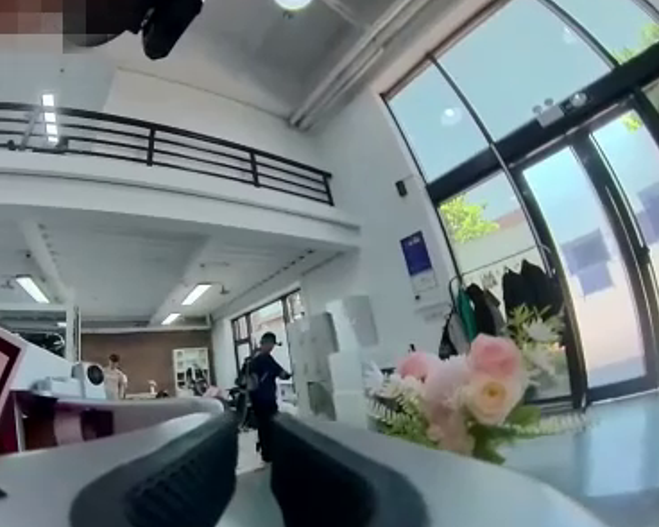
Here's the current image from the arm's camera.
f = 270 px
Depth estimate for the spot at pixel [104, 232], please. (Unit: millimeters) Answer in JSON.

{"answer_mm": 2305}

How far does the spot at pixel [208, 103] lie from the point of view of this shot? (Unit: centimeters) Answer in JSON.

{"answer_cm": 338.0}

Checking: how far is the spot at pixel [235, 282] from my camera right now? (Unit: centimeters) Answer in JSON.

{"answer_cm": 487.1}

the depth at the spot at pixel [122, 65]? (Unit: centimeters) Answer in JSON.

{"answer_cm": 269.5}

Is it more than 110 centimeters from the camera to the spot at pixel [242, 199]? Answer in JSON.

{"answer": true}

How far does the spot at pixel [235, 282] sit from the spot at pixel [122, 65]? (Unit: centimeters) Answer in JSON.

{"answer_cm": 413.4}

